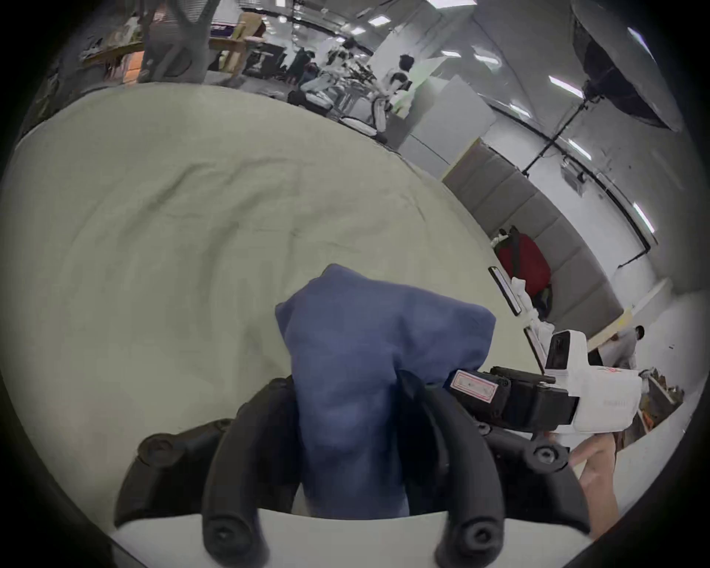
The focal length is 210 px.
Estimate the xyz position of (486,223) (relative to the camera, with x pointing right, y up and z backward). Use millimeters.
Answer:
(620, 290, -852)

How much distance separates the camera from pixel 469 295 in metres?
0.328

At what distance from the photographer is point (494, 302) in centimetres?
40.1

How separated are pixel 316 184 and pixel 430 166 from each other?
3.271 m

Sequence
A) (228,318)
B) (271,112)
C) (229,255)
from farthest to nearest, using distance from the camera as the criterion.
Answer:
(271,112) > (229,255) > (228,318)

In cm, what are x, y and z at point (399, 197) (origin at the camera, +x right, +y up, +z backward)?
(9.6, 19.0, -42.6)

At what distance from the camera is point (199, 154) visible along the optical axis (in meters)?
0.179

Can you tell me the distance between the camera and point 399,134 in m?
2.593

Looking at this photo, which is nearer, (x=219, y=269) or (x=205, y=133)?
(x=219, y=269)

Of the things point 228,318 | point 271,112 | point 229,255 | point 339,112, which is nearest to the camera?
point 228,318

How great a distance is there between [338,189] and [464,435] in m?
0.313

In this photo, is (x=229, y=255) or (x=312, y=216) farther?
(x=312, y=216)

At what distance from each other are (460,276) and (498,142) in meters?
7.610

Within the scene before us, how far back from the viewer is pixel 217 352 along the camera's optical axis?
99 millimetres

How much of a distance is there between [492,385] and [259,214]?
24.8 centimetres

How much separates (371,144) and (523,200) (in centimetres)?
70.5

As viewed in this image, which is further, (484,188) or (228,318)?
(484,188)

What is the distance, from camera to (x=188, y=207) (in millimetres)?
135

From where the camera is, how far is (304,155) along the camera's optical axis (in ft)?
1.022

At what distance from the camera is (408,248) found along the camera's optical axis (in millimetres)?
298

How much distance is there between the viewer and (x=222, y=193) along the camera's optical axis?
0.545ft

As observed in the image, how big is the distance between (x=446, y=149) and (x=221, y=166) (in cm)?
340.4

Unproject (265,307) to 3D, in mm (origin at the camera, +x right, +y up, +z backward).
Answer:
(-60, -15, -132)
